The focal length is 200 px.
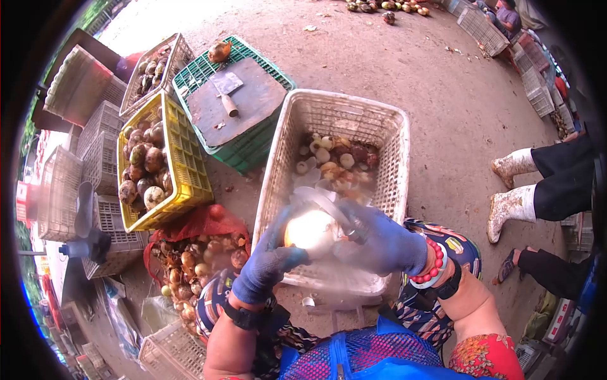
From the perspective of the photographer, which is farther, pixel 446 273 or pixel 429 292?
pixel 429 292

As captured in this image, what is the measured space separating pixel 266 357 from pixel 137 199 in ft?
2.524

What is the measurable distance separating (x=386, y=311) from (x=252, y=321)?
0.280 meters

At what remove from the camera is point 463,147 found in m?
0.758

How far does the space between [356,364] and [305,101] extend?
63.3cm

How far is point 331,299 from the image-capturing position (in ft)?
2.347

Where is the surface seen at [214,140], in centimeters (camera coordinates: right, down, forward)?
(-28.0, -18.3, 50.6)

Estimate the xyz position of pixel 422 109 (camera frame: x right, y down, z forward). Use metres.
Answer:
(0.568, -0.469, 0.780)

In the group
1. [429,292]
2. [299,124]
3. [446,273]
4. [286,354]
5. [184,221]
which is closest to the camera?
[446,273]

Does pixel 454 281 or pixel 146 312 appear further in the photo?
pixel 146 312

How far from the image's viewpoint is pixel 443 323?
0.262m

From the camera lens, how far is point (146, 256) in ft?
2.222

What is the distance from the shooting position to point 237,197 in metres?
0.763

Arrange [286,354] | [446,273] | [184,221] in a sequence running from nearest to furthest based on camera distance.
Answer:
[446,273] < [286,354] < [184,221]

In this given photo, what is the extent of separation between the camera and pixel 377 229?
21.6 cm

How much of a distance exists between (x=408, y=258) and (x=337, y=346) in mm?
185

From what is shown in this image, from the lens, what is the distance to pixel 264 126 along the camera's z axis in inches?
22.73

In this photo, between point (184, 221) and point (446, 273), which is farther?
point (184, 221)

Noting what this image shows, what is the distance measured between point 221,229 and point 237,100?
0.452 m

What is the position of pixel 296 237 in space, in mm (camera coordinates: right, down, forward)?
(-17, 42, 239)

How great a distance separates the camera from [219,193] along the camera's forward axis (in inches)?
30.87

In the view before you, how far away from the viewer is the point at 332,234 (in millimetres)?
237

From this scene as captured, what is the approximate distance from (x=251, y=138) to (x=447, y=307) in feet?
2.214
